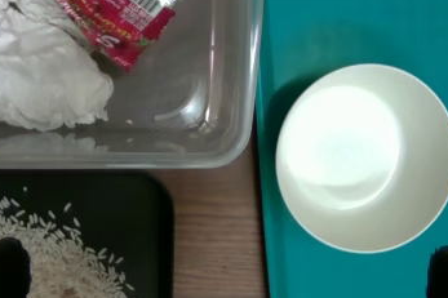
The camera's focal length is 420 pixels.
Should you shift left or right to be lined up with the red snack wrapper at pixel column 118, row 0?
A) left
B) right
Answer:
A
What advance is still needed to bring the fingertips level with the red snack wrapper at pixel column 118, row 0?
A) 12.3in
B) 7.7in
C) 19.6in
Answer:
B
